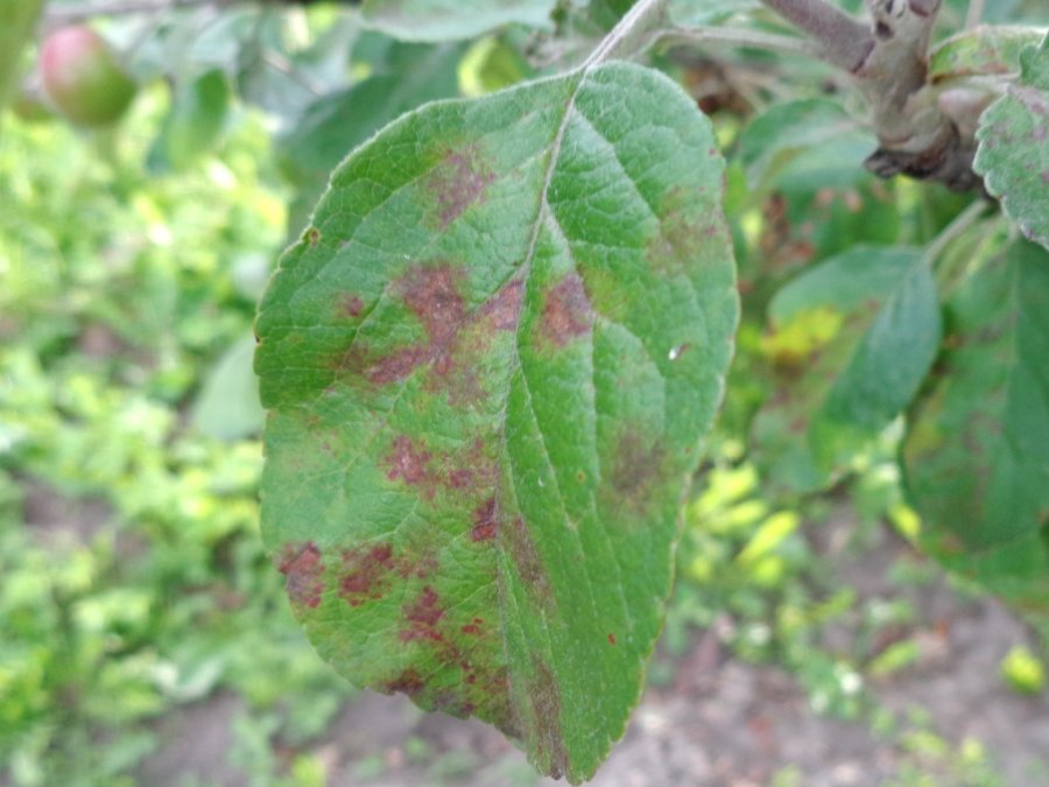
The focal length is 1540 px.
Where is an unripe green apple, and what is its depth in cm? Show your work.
Position in the image: (84, 77)
Endpoints: (53, 33), (115, 120)
Size in the image = sqrt((115 - 53)^2 + (120 - 33)^2) = 107 px
Actual size ≈ 2.6 cm
Depth = focal length * actual size / size in the image = 1540 * 2.6 / 107 = 37.4 cm
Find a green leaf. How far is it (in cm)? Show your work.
Position in the image: (845, 360)
Endpoints: (780, 484), (901, 248)
Size in the image = sqrt((901 - 780)^2 + (484 - 248)^2) = 265 px
Actual size ≈ 4.8 cm
Depth = focal length * actual size / size in the image = 1540 * 4.8 / 265 = 27.9 cm
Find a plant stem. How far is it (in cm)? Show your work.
Position in the image: (740, 40)
Endpoints: (661, 33), (822, 50)
Size in the image = sqrt((822 - 661)^2 + (50 - 33)^2) = 162 px
Actual size ≈ 2.2 cm
Depth = focal length * actual size / size in the image = 1540 * 2.2 / 162 = 20.9 cm
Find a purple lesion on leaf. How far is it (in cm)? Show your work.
Position in the image: (441, 335)
Endpoints: (340, 374), (522, 288)
Size in the image = sqrt((522 - 340)^2 + (374 - 288)^2) = 201 px
Actual size ≈ 2.4 cm
Depth = focal length * actual size / size in the image = 1540 * 2.4 / 201 = 18.4 cm
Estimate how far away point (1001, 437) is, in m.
0.254
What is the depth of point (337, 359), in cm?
18.4
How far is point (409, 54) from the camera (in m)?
0.316
